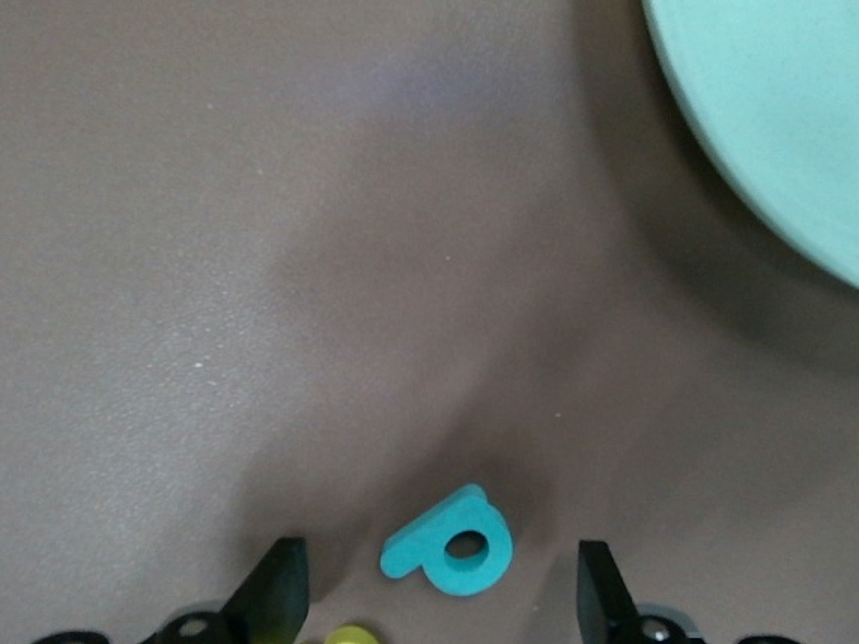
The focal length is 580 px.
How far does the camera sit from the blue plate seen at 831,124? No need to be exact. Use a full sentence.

The blue plate seen at 831,124 is at a depth of 15cm.

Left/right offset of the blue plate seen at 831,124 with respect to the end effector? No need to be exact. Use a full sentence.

Relative to the jaws, the side-to-side position of the blue plate seen at 831,124 is 10cm to the right.

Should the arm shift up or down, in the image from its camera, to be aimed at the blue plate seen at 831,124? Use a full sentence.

In the camera picture, the vertical way to aim at the blue plate seen at 831,124 is up.

